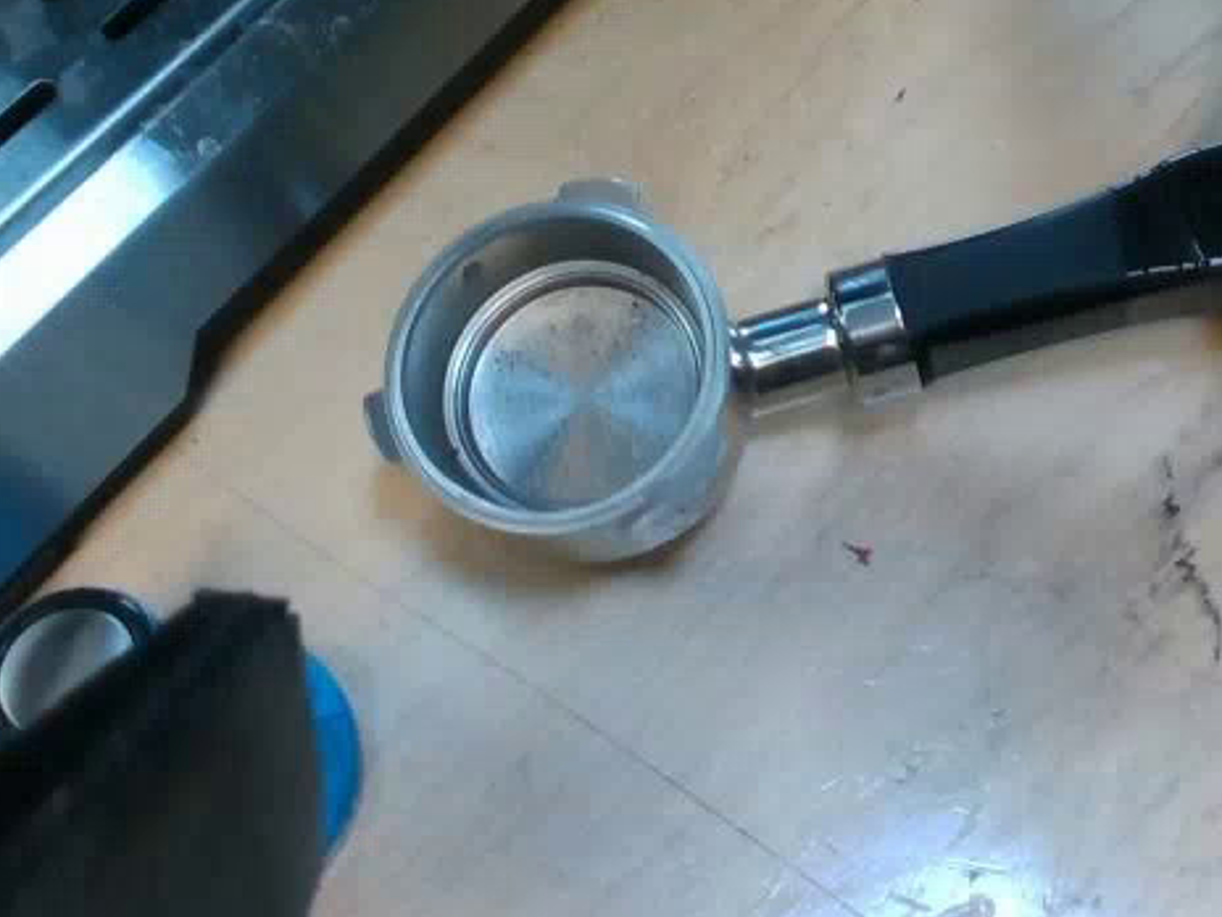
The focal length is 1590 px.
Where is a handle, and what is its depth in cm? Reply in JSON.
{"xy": [1170, 243], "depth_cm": 28.8}
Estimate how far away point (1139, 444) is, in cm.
30.8
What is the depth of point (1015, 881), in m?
0.271
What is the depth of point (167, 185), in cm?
26.8
